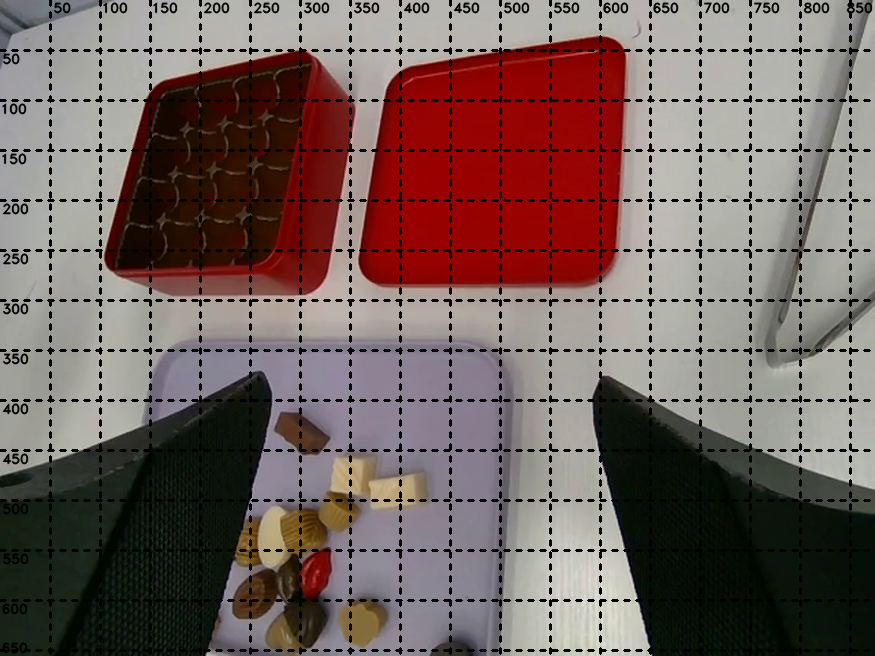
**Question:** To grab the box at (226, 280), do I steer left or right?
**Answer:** left

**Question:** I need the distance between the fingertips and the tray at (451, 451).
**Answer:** 20.7 cm

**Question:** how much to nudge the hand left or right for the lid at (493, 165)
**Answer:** 4.1 cm to the right

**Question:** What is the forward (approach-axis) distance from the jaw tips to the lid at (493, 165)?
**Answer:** 26.1 cm

